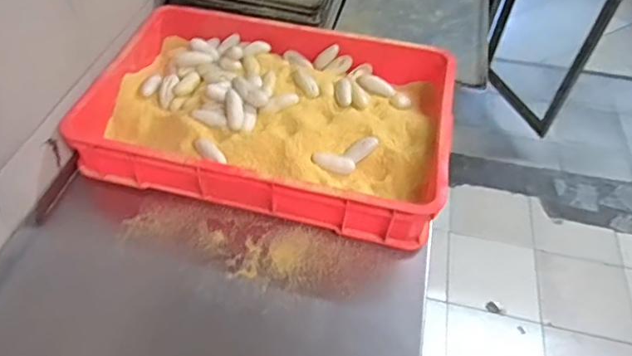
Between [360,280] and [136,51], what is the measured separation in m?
0.65

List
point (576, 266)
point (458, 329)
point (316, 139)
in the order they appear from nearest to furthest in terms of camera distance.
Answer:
1. point (316, 139)
2. point (458, 329)
3. point (576, 266)

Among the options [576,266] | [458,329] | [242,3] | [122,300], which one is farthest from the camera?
[576,266]

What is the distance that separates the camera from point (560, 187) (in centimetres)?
217.1

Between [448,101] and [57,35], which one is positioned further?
[448,101]

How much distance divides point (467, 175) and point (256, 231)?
1607 millimetres

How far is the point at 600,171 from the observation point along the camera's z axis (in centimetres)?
233.4

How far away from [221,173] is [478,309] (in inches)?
49.23

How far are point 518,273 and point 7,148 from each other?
5.352 feet

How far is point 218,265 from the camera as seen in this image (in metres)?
0.72

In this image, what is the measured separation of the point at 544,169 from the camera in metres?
2.28

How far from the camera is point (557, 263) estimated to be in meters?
1.83

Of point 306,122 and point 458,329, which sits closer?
point 306,122

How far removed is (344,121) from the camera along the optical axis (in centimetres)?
88.1

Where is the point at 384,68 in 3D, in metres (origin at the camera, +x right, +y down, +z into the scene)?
(0.133, -0.217, 1.012)

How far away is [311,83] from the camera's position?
0.91 meters

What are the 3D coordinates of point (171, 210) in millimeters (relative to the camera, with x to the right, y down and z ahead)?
(-236, 53, 787)

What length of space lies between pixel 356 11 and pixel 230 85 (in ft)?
1.68

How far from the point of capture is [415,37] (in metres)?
1.21

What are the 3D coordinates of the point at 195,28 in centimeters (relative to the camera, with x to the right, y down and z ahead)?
(-25.4, -31.3, 103.5)

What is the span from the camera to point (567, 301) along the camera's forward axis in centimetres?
173.6

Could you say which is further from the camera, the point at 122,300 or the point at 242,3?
the point at 242,3

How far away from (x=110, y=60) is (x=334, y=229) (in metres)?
0.53
